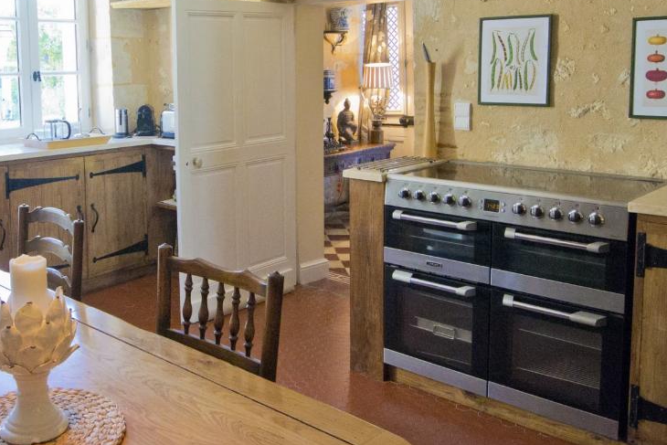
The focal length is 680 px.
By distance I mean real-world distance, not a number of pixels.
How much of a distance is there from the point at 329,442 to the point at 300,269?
3.27 metres

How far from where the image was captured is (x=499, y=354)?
9.53 feet

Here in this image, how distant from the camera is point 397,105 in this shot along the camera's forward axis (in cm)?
741

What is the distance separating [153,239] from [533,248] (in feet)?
8.97

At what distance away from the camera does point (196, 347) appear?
5.88 feet

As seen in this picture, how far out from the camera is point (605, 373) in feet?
8.80

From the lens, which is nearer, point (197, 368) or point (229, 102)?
point (197, 368)

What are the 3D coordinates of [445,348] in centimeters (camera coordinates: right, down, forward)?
(45, 51, 305)

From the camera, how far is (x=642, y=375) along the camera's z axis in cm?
262

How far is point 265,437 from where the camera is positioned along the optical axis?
4.19 ft

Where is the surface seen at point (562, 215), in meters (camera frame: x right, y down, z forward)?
(0.80, -0.04, 2.63)

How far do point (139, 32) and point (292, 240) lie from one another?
73.9 inches

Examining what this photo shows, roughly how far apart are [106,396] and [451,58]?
8.26 ft

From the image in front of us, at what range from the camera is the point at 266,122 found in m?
4.11

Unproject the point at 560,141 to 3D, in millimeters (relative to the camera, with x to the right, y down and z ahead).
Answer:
(979, -373, 3173)

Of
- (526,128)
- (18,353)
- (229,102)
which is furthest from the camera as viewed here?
(229,102)

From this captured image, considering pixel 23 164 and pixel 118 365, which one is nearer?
pixel 118 365

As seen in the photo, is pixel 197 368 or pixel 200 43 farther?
pixel 200 43

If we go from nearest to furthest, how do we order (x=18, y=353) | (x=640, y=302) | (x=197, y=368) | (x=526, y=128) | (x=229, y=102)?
(x=18, y=353), (x=197, y=368), (x=640, y=302), (x=526, y=128), (x=229, y=102)

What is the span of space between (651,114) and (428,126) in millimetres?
956

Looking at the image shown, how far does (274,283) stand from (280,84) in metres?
2.80

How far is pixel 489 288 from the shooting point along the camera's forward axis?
9.41 feet

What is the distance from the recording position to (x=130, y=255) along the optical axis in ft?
14.7
